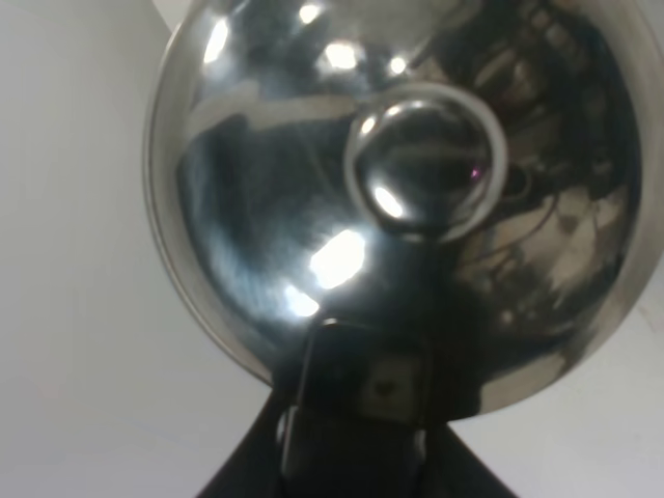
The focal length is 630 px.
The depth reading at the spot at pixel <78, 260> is 35.5 centimeters.
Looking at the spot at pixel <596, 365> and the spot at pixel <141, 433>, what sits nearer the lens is the spot at pixel <596, 365>.
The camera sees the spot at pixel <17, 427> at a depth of 36.2 centimeters.
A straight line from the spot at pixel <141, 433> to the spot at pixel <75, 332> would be 6.8 centimeters long.
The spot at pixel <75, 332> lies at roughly 35.8 centimeters from the camera.
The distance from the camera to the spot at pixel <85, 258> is 35.5 centimeters.
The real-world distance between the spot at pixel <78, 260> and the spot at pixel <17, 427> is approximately 10.3 centimeters.
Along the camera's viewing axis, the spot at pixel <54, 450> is 36.1 centimeters out.
